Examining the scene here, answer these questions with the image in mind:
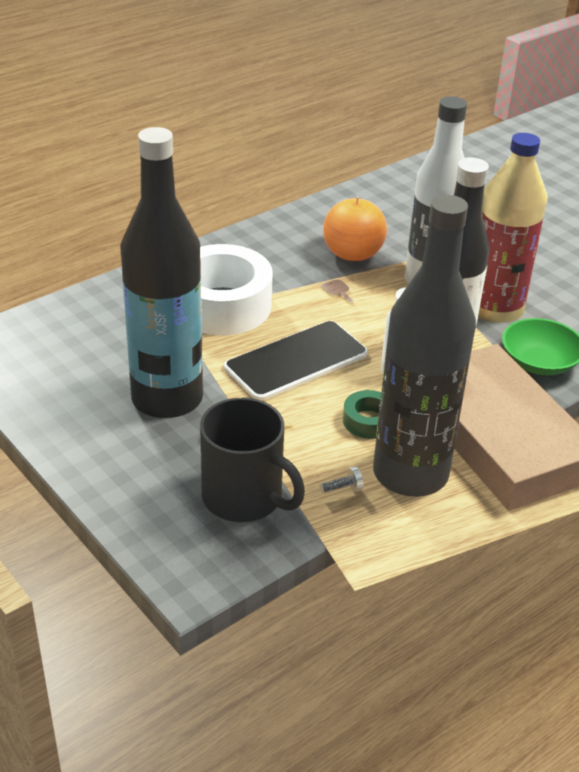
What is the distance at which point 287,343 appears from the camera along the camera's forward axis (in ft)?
4.093

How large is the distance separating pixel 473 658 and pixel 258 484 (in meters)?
0.915

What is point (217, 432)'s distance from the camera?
1062 millimetres

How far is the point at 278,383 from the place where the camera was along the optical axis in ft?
3.915

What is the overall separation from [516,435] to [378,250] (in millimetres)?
371

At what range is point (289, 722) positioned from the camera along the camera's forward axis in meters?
1.701

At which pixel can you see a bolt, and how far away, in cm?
[348,480], 107.4 cm

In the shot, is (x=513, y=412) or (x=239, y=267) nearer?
(x=513, y=412)

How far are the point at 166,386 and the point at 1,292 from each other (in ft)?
4.977

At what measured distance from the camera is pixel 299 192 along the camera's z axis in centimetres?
292.6

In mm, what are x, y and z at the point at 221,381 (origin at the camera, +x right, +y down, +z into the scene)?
(-73, -4, 1205)

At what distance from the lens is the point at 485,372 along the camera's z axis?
3.847 ft

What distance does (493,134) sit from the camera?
1.674 m

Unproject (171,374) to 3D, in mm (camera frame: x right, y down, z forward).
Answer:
(-118, -12, 1121)

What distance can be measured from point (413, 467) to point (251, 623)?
34.06 inches

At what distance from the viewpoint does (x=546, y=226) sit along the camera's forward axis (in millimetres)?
1476

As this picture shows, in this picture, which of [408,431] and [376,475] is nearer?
[408,431]

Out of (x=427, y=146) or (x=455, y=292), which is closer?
(x=455, y=292)
